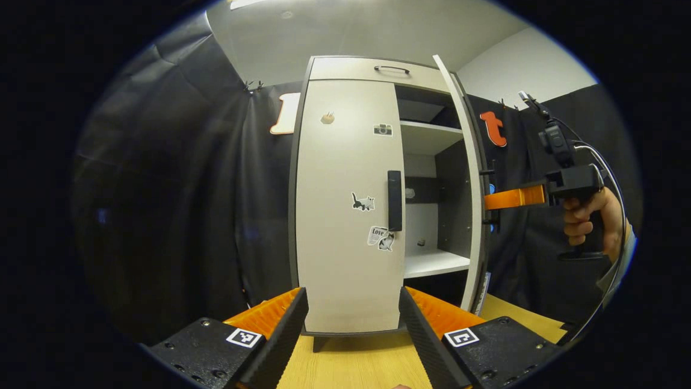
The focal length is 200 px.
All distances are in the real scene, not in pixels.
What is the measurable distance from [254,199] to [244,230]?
18.5 centimetres

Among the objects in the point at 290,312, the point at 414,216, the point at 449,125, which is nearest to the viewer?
the point at 290,312

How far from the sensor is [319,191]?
1.392 ft

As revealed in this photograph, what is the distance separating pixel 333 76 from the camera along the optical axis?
0.477 meters

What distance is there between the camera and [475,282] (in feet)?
0.776

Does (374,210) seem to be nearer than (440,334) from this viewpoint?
No

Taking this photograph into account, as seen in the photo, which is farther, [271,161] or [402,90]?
[271,161]

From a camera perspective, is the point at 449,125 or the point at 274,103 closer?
the point at 449,125

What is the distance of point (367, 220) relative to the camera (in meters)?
0.420

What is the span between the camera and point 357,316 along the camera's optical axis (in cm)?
39.1

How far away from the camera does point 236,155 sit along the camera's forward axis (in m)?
0.854

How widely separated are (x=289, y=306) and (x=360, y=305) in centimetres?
36.8

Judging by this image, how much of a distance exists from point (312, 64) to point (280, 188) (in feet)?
2.030

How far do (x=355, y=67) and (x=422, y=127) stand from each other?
311mm

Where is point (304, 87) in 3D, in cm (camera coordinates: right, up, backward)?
(-12.1, 35.2, -46.4)

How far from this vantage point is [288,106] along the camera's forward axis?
35.50 inches

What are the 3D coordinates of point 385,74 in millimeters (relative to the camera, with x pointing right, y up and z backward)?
(120, 431, -488)

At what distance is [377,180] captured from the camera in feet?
1.420

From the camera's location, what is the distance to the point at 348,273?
15.91 inches

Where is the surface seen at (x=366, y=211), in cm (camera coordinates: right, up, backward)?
(4.6, -4.3, -42.3)

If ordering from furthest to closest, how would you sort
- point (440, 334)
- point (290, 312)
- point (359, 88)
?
1. point (359, 88)
2. point (290, 312)
3. point (440, 334)

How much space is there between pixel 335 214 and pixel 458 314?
1.155ft

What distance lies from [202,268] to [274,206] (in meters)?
0.465
